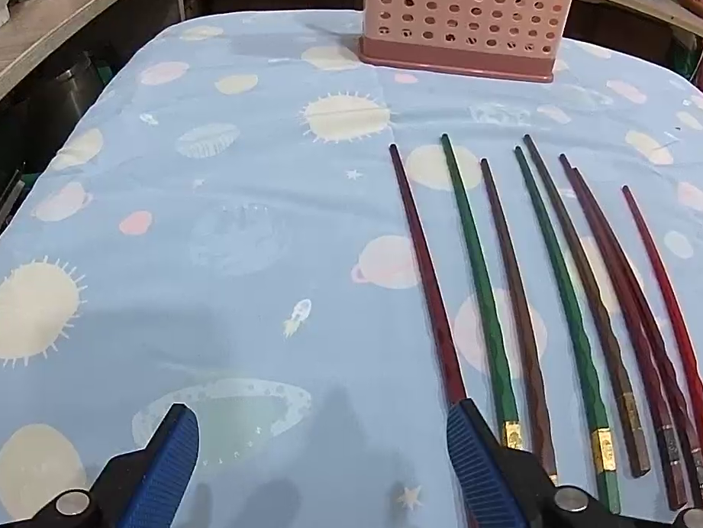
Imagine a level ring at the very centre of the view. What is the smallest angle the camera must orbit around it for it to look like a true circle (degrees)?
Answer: 40°.
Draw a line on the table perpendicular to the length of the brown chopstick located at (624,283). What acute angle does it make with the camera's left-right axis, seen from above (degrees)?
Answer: 8°.
